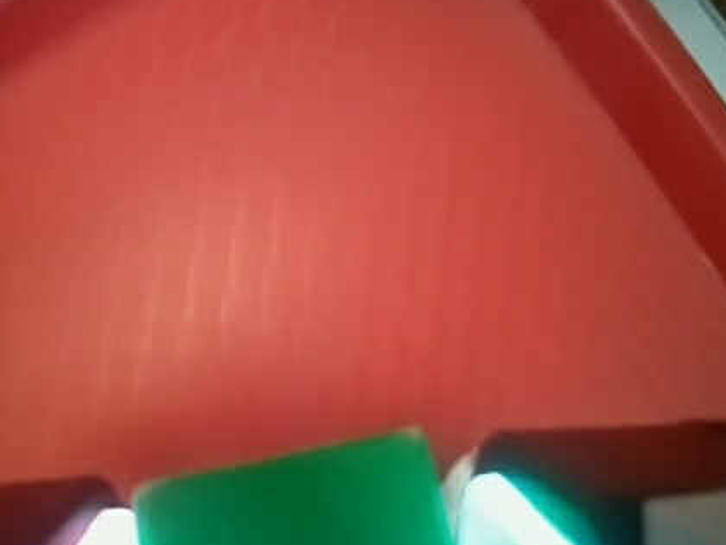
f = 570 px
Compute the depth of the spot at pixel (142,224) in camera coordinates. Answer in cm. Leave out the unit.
13.0
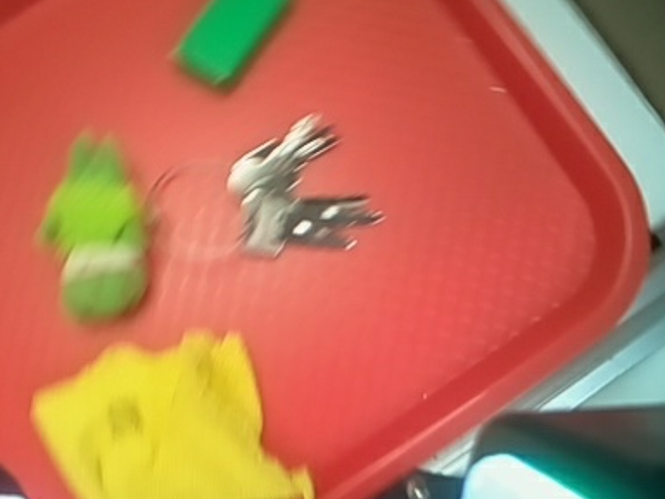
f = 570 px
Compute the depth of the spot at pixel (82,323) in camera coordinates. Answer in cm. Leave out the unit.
24.9
